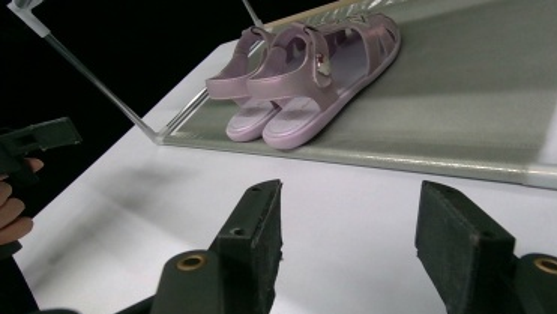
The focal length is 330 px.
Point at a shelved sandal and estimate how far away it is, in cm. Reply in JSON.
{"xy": [313, 84], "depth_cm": 24.1}
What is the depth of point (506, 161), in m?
0.166
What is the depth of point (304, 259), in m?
0.198
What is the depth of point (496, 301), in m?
0.072
